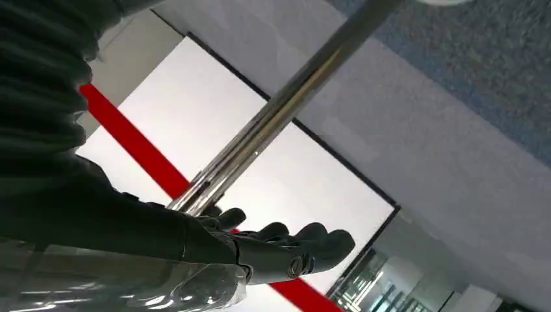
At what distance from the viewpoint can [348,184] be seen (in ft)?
7.11

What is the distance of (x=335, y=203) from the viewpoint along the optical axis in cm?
217.1

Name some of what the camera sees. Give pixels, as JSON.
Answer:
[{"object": "shiny metal pole", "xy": [279, 110]}]

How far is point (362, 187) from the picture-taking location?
2.17 meters
